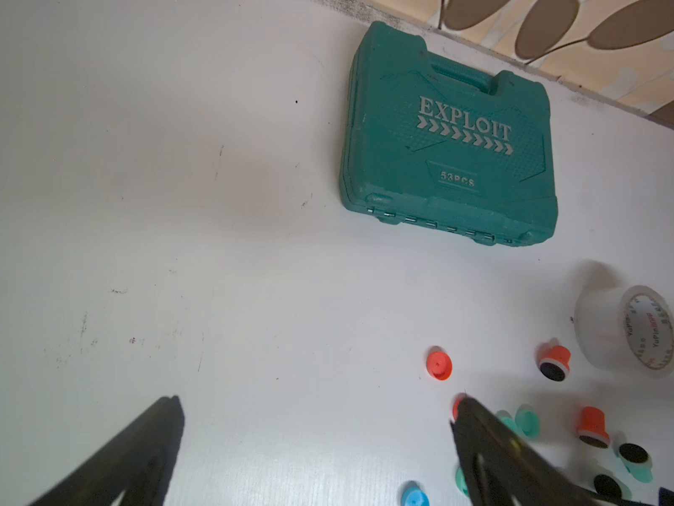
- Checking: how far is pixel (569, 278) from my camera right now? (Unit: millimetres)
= 393
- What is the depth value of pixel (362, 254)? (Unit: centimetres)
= 30.8
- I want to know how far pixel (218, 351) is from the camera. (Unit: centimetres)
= 24.8
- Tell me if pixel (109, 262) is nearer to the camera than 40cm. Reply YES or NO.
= YES.
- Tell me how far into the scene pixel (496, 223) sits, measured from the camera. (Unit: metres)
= 0.308
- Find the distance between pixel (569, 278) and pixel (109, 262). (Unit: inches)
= 20.8
